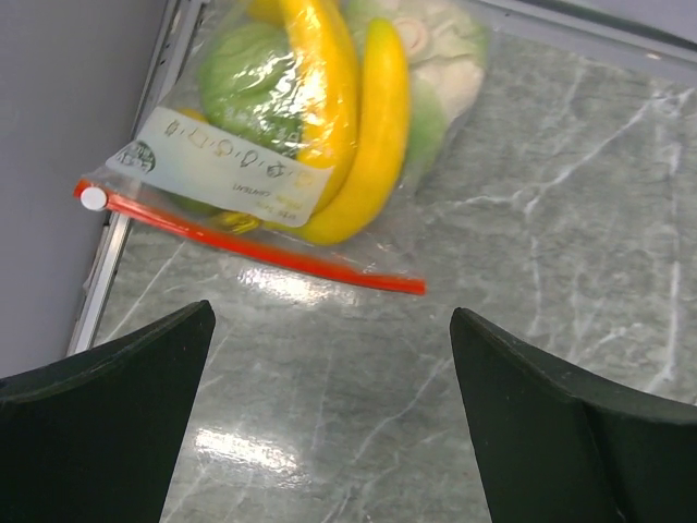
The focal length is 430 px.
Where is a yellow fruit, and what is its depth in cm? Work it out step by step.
Location: (383, 136)
Edge pixels: (330, 244), (403, 49)
Size in the image = √((403 − 330)² + (244 − 49)²) = 208 px
Physical size ≈ 13.9 cm
Depth = focal length × physical size ÷ size in the image = 430 × 13.9 ÷ 208 = 28.7 cm
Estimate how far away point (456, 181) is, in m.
0.371
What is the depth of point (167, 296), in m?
0.347
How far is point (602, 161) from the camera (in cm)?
38.0
